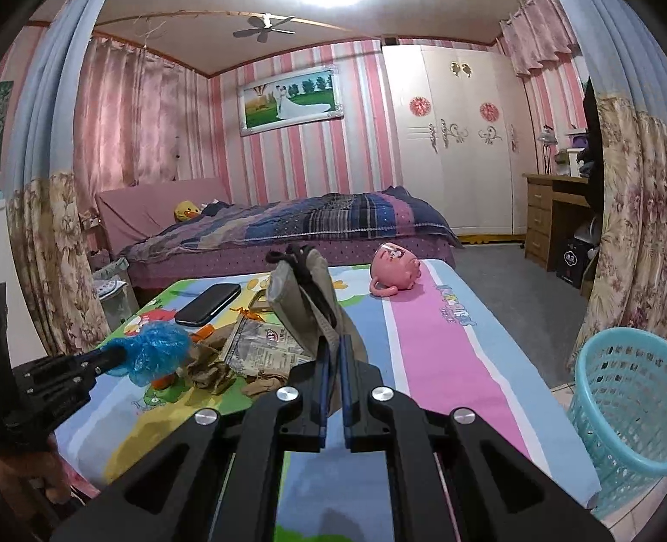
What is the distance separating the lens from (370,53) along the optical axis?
8.030 ft

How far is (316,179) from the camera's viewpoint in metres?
3.100

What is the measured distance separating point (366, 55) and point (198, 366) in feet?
11.796

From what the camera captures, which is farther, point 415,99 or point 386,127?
point 386,127

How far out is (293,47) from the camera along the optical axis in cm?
245.3

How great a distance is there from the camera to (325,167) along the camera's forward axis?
3.038 metres

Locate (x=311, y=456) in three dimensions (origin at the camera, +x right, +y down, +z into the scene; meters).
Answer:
(-0.018, 0.156, 0.182)

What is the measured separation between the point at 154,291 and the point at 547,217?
9.509ft

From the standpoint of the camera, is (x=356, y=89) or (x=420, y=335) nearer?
(x=420, y=335)

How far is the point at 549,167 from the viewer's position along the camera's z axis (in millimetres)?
1734

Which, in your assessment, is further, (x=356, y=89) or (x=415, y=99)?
(x=356, y=89)

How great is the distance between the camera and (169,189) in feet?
7.306

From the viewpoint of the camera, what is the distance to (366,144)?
2877 mm

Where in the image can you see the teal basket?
[628, 399]

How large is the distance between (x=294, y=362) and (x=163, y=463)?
24.6 centimetres

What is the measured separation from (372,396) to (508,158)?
2.973 meters

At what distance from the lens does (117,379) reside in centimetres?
27.3

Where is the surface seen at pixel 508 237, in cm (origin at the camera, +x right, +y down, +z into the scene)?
(186.0, -35.6, 236.5)
